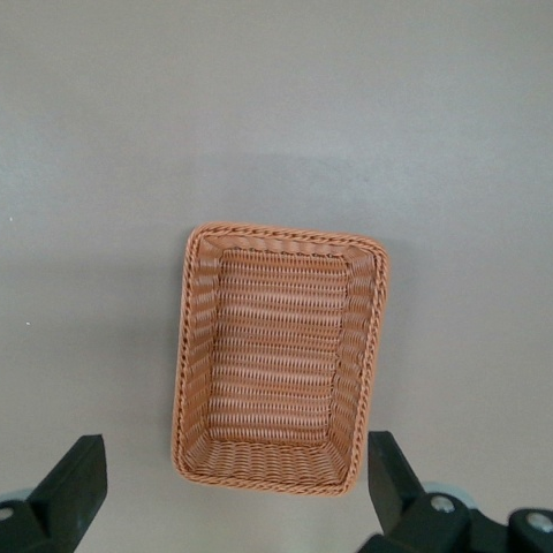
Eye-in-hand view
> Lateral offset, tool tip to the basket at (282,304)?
3.7 centimeters to the right
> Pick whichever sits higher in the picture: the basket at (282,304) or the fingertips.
the basket at (282,304)
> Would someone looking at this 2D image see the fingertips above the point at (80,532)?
yes
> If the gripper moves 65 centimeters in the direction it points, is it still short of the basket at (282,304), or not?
no
